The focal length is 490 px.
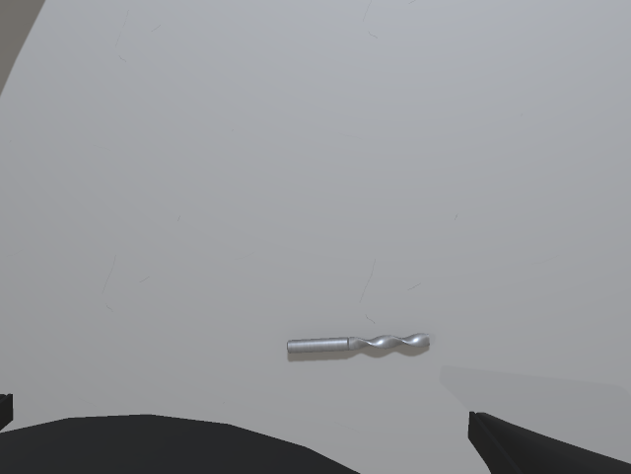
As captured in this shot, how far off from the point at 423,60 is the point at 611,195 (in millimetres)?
116

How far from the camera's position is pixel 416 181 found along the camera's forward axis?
269 millimetres

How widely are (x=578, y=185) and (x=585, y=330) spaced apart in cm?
7.1

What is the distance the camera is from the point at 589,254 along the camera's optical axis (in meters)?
0.25

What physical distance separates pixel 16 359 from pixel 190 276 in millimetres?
130

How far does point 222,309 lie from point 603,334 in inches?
7.66

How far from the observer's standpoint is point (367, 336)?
26.6 centimetres

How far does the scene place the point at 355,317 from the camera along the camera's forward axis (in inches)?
10.56

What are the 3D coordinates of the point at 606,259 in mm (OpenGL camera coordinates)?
(140, -11, -250)

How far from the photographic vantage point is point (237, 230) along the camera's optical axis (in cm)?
28.4

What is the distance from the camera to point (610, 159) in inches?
9.97

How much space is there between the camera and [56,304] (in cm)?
30.1

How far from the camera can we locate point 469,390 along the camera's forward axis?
0.26m

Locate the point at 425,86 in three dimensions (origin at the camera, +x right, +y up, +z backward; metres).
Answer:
(0.059, 0.081, -0.272)

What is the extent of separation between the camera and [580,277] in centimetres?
25.1

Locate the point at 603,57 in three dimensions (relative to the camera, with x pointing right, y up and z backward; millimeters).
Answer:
(144, 89, -258)

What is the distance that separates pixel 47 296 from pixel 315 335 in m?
0.17
